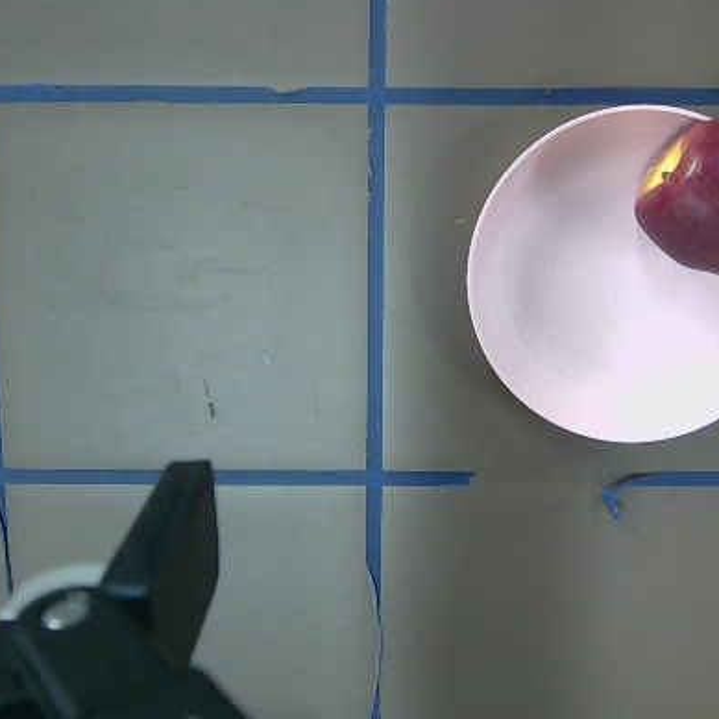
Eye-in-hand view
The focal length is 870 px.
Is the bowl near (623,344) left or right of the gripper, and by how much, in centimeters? Close to 11.0 cm right.
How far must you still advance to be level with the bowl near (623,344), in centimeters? 36.1 cm along the approach axis.
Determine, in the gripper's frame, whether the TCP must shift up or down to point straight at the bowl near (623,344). Move down.
